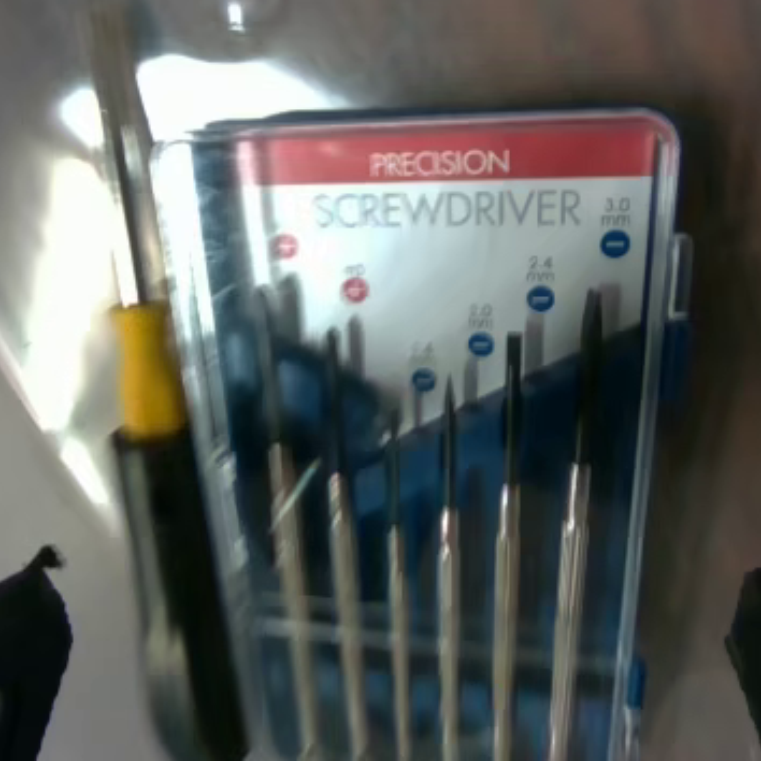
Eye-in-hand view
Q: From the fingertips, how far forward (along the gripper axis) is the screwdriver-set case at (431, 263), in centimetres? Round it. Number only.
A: 3
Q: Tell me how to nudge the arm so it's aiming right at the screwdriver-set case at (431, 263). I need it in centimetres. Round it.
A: 1 to the right; 4 up
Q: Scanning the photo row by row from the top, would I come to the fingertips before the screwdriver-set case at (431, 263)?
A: no
